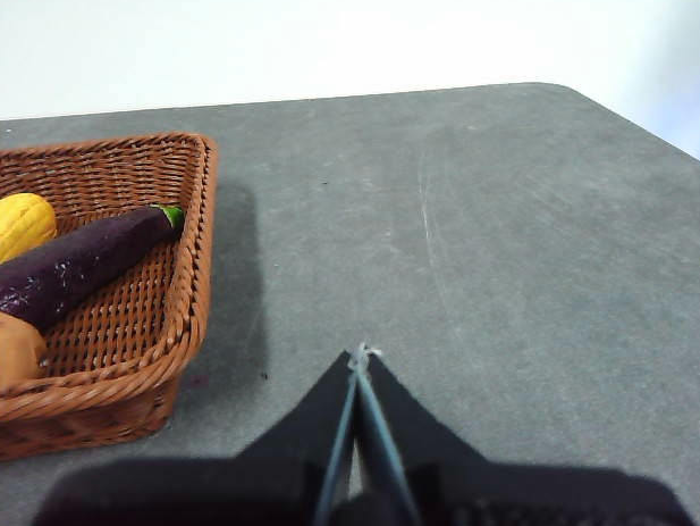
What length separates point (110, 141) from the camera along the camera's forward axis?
0.412m

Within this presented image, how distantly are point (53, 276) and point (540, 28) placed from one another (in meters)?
0.686

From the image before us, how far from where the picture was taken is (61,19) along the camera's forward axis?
61.7 centimetres

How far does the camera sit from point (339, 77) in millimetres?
704

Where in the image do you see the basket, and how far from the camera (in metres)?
(125, 310), 0.322 metres

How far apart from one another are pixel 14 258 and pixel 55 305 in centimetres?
4.1

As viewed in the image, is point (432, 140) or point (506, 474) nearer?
point (506, 474)

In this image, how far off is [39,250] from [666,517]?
0.333m

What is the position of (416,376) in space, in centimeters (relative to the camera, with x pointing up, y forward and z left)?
(-6.3, 28.4, -3.7)

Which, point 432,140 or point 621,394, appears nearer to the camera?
point 621,394

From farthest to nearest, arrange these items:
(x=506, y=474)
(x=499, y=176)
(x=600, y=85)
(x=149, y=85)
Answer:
(x=600, y=85), (x=149, y=85), (x=499, y=176), (x=506, y=474)

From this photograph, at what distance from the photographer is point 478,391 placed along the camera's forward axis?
10.77 inches

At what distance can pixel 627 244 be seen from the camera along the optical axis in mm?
386

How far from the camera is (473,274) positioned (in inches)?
14.22

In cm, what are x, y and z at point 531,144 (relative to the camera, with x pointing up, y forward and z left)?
(12.9, 55.4, -19.8)

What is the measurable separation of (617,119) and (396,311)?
1.513 feet

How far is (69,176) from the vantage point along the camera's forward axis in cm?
41.2

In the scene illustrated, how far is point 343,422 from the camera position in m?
0.094
